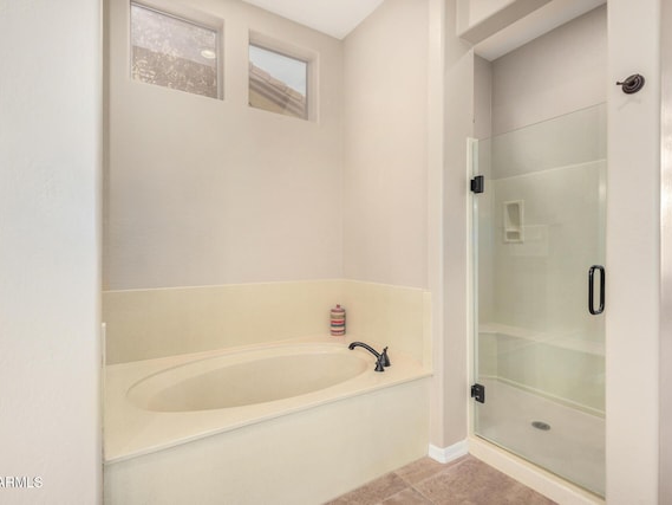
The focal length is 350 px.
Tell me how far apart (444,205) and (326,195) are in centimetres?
107

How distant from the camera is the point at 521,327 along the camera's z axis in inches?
75.5

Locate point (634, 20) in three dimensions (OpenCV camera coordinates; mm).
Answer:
(1051, -814, 1231)

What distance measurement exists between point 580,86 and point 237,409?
9.76 ft

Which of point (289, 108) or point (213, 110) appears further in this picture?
point (289, 108)

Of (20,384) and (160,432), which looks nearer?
(20,384)

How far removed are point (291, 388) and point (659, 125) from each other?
2.19 m

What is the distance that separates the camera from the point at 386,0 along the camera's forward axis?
2308mm

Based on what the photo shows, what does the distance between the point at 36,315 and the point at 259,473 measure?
3.26 ft

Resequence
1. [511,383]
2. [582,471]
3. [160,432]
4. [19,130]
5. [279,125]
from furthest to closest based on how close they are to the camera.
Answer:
1. [279,125]
2. [511,383]
3. [582,471]
4. [160,432]
5. [19,130]

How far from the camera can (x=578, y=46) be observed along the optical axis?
2.46 meters

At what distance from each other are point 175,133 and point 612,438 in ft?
8.50

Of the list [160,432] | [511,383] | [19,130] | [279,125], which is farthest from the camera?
[279,125]

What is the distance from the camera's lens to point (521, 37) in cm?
273

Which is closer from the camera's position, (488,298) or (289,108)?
(488,298)

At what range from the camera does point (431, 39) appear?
193 centimetres

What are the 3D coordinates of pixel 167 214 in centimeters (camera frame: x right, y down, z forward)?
(-101, -23, 211)

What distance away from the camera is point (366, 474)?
1.69 m

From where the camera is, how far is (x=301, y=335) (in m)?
2.59

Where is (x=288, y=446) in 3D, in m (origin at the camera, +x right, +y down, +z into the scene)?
(-0.20, 0.82, 1.48)

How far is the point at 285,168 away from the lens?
251cm

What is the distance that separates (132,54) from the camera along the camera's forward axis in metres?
2.10

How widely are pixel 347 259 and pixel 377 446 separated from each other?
1.34 metres
